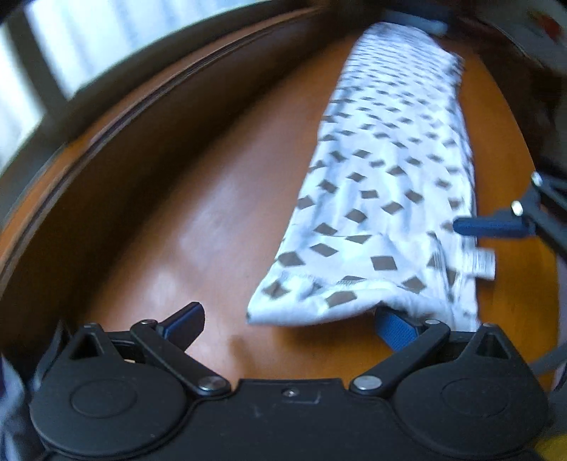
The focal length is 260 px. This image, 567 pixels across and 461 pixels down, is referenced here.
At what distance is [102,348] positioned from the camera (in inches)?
2.61

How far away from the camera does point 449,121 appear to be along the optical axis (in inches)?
8.49

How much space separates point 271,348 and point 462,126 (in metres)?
0.280

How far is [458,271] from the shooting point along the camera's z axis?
14.9 cm

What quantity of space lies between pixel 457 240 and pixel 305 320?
4.76 inches

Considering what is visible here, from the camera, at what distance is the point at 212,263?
0.195m

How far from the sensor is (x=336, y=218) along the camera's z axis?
191 millimetres

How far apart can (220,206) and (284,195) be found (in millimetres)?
58

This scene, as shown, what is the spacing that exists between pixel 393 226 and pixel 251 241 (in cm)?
10.7

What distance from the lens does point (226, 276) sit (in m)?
0.187

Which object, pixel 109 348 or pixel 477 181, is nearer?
pixel 109 348

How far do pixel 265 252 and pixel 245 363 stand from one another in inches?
3.18

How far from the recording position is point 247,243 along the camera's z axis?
20.1 centimetres

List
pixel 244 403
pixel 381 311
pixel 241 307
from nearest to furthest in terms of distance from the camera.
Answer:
pixel 244 403, pixel 381 311, pixel 241 307

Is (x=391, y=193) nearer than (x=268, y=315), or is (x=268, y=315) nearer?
(x=268, y=315)

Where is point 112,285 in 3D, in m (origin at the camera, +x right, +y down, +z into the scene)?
(-0.163, 0.041, 0.201)

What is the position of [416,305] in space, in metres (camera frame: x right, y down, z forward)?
(0.064, 0.033, 0.119)

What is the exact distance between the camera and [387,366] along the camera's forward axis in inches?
2.54

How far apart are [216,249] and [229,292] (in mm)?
40

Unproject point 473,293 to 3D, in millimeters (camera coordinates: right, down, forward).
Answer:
(119, 34, 137)

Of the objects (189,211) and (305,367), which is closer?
(305,367)

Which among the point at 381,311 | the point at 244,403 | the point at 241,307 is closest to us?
the point at 244,403

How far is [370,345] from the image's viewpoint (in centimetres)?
14.3
